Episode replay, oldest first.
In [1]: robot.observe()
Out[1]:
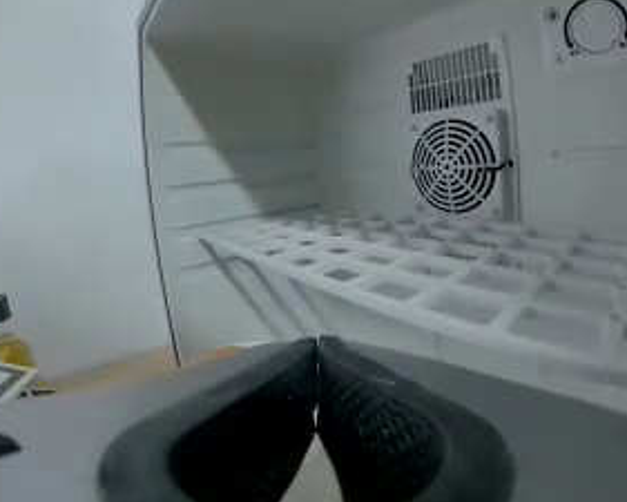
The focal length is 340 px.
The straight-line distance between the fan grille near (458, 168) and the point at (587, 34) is 13.4 cm.
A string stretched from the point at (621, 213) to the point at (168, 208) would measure 34.9 cm.
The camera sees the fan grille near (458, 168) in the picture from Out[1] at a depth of 24.6 cm.
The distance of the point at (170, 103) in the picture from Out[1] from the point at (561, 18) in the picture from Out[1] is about 31.8 cm.
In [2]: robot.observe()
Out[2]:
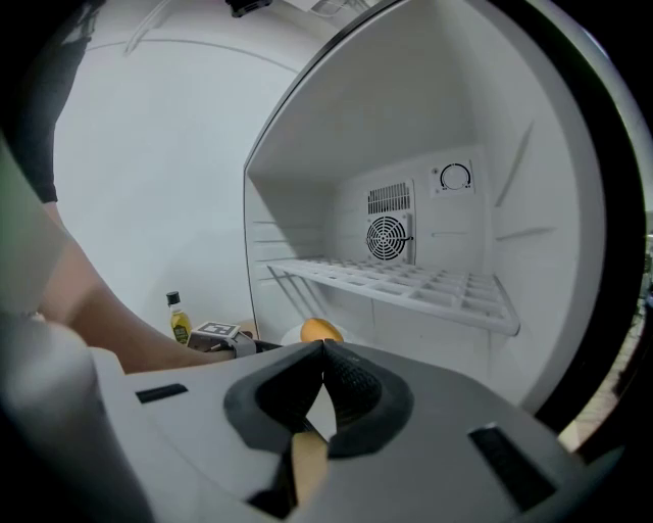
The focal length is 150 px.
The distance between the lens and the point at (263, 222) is 29.2 cm.
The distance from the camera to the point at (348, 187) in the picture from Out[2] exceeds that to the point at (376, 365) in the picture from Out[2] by 24.3 cm.
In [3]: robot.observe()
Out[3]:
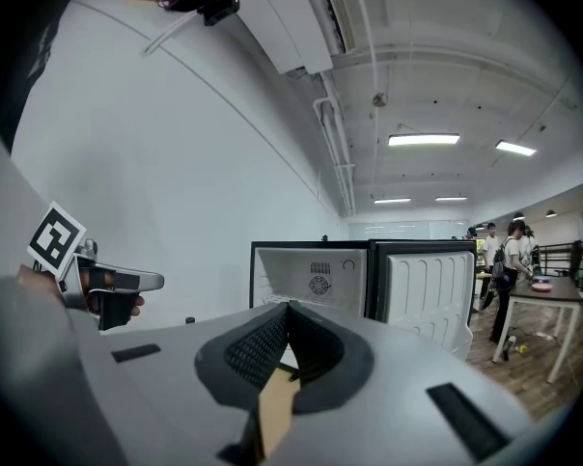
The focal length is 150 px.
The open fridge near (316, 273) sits 59.3 cm from the camera.
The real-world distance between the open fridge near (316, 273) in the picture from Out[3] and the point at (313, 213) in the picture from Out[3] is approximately 157.0 cm.
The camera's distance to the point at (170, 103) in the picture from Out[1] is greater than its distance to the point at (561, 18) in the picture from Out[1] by 11.7 cm.
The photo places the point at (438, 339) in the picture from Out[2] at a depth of 20.5 cm.
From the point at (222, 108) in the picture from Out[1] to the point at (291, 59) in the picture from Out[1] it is 9.2 cm.
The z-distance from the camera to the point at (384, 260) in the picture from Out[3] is 28.0 cm.
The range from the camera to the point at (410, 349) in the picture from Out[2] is 24.1 cm.
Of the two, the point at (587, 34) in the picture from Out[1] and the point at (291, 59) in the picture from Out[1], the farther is the point at (291, 59) in the picture from Out[1].
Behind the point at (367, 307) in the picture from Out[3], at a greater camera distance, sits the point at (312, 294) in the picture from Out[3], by 28.8 cm.
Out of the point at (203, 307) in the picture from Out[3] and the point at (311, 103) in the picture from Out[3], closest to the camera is the point at (203, 307) in the picture from Out[3].
